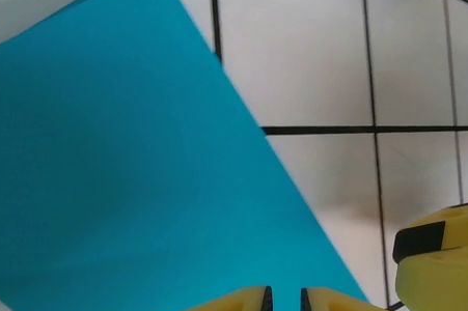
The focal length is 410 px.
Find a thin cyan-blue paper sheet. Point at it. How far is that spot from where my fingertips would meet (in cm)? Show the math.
Where the fingertips would meet: at (287, 305), depth ≈ 9.4 cm
Thin cyan-blue paper sheet: at (122, 194), depth ≈ 12.5 cm
Ahead = object depth - fingertip depth = 12.5 - 9.4 = 3.1 cm
Right of the fingertips ≈ -5.0 cm
Down from the fingertips ≈ -2.2 cm
Total distance = sqrt(ahead^2 + right^2 + down^2) = sqrt(3.1^2 + (-5.0)^2 + (-2.2)^2) = 6.3 cm
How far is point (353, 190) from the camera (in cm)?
21.0
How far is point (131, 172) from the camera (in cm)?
12.7
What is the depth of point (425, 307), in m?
0.14
